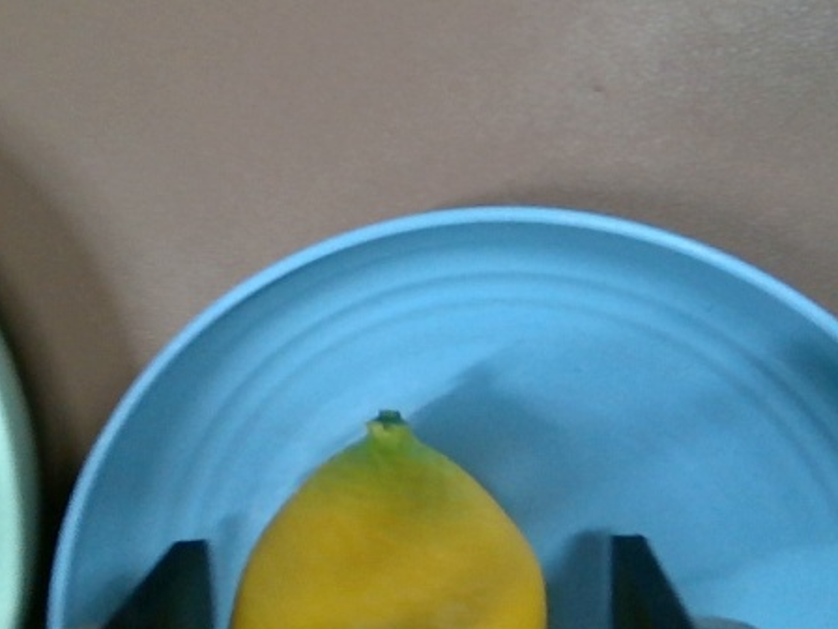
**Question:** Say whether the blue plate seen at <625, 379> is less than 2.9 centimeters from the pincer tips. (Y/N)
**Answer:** N

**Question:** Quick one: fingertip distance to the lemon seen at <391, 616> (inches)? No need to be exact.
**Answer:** 2 inches

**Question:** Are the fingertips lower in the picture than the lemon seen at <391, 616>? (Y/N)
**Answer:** N

